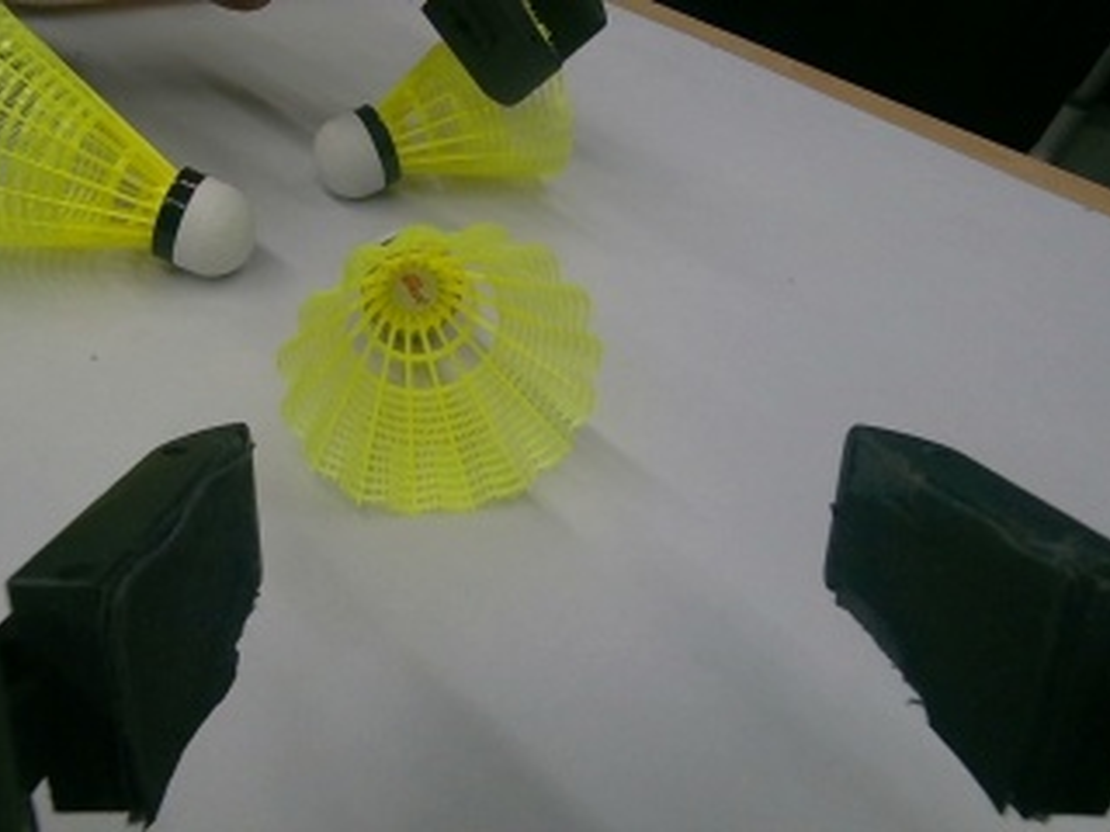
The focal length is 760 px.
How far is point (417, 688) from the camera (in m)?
0.14
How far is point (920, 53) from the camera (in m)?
1.42
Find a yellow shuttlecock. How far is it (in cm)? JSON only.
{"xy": [438, 358], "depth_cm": 19.4}
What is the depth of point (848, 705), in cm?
14.8
